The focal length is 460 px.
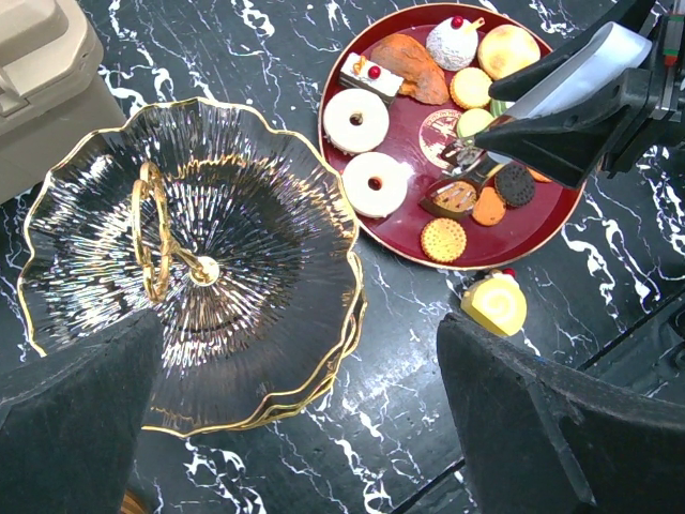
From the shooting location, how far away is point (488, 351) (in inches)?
4.37

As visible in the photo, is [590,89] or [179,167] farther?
[590,89]

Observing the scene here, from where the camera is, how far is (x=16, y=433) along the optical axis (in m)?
0.070

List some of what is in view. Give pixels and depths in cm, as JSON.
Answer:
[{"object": "three-tier stand", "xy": [256, 268], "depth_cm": 24.8}]

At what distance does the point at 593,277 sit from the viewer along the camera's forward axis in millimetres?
541

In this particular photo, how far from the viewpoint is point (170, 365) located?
0.225 m

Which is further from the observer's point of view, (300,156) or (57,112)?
(57,112)

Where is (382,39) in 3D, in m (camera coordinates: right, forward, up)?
(0.044, 0.525, 0.245)

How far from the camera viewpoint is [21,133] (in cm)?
36.0

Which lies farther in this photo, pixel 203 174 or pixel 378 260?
pixel 378 260

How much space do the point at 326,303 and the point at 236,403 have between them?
0.216ft

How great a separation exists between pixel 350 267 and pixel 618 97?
0.169 metres

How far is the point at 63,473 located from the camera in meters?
0.084

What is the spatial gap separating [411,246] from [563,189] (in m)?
0.193

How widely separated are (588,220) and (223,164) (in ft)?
1.507

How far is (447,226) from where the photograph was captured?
508mm

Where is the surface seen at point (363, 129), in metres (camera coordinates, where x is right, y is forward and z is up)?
(0.021, 0.491, 0.134)

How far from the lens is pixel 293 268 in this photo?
0.246 meters
